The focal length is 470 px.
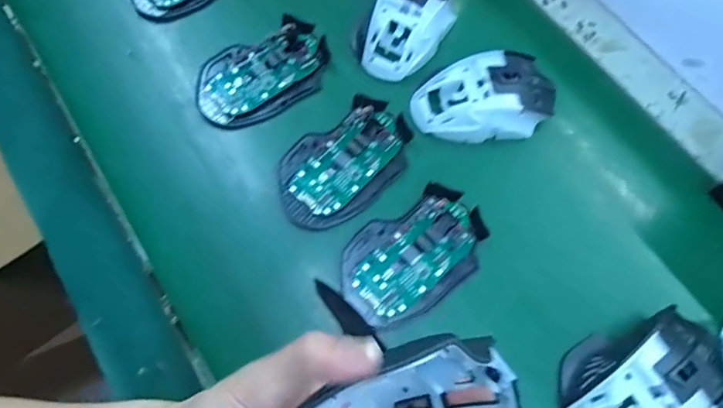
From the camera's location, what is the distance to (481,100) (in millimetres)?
356

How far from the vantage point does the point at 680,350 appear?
296 mm

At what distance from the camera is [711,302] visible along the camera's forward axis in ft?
1.117

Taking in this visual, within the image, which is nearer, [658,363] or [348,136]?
[658,363]

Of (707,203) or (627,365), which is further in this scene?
(707,203)

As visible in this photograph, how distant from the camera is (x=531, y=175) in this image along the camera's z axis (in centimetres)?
37.5

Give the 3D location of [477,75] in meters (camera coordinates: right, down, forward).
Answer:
(0.091, -0.100, 0.362)

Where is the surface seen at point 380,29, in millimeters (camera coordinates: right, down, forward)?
(15, -144, 379)

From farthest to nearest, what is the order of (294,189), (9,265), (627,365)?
(9,265)
(294,189)
(627,365)

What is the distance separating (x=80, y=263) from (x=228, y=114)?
0.150 metres

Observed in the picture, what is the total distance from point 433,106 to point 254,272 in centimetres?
19.2

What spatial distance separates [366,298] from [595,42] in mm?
307

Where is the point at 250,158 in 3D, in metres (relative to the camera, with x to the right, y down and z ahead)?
(-0.086, -0.036, 0.359)

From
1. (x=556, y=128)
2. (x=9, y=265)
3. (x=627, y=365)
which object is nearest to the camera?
(x=627, y=365)

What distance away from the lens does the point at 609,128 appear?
0.386m

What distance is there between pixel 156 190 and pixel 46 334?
41.7 centimetres

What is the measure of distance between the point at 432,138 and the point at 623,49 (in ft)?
0.658

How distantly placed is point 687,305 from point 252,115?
35.0cm

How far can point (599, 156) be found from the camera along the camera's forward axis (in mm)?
378

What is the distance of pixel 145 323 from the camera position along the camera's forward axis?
1.045 ft

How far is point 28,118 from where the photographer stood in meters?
0.356

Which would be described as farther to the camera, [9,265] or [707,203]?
[9,265]

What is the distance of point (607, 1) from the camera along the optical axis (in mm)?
440
